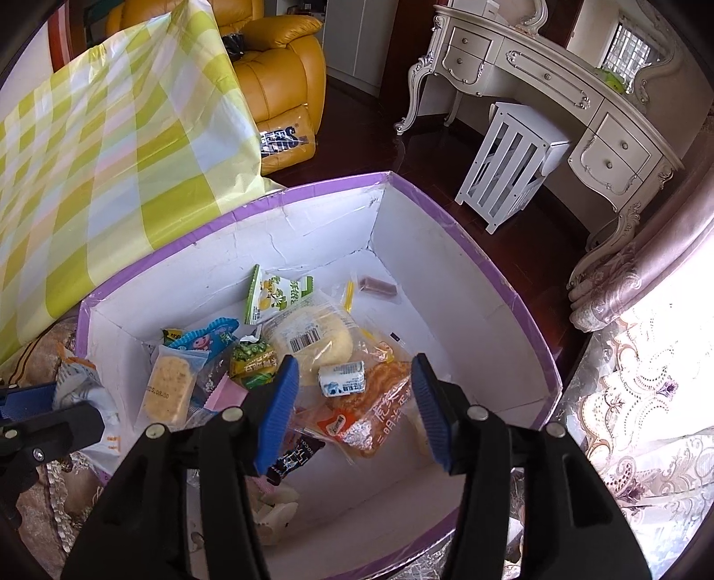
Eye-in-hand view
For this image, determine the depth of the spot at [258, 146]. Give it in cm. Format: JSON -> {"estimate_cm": 17.8}
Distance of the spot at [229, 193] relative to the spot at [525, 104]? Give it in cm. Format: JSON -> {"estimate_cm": 143.9}
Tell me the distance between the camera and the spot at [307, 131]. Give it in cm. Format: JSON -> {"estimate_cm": 88.7}
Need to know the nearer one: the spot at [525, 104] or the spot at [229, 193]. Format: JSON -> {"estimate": "spot at [229, 193]"}
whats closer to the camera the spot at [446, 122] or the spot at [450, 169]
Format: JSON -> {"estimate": "spot at [450, 169]"}
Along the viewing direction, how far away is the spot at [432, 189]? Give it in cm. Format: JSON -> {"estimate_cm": 111.3}
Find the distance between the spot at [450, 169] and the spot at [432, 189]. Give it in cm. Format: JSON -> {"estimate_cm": 23.8}
